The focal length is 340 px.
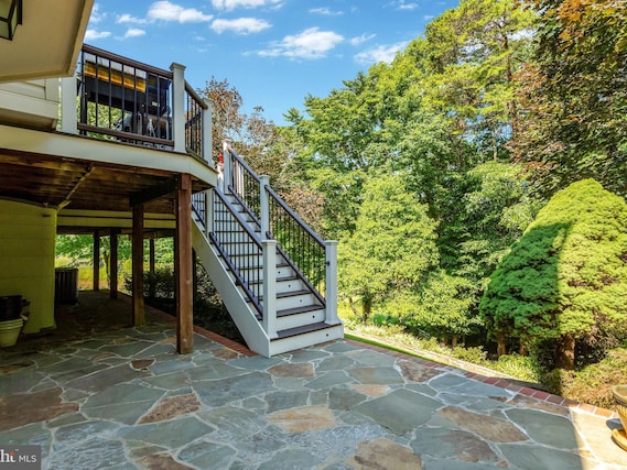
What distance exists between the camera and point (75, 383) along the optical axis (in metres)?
3.48

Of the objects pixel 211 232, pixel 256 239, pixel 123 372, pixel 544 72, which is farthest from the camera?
pixel 544 72

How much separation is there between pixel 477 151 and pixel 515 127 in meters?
2.24

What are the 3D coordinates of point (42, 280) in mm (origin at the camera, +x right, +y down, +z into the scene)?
(-4479, 747, 5597)

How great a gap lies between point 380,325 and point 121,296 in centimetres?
862

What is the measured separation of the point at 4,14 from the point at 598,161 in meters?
9.61

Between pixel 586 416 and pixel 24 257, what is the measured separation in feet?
24.4

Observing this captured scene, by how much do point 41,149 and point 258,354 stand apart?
321 centimetres

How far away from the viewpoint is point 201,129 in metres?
5.16

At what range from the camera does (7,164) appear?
3754 millimetres

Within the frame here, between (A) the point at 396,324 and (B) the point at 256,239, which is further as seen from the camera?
(A) the point at 396,324

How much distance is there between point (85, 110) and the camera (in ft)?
12.1

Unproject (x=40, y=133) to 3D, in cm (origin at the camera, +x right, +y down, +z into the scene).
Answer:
(-260, -96, 322)

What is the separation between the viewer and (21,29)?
1808 millimetres

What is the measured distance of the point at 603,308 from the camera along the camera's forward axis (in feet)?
17.9

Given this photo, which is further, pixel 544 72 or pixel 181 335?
pixel 544 72

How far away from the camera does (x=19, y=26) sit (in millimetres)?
1780

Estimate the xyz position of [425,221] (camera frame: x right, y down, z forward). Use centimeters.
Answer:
(388, -46, 1152)

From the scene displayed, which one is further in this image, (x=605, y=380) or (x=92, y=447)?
(x=605, y=380)

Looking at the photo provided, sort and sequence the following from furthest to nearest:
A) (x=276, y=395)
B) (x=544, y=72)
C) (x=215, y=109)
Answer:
1. (x=215, y=109)
2. (x=544, y=72)
3. (x=276, y=395)

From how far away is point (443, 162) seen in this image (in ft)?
44.7

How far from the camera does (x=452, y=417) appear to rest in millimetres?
2673

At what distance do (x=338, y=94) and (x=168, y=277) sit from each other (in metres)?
11.4
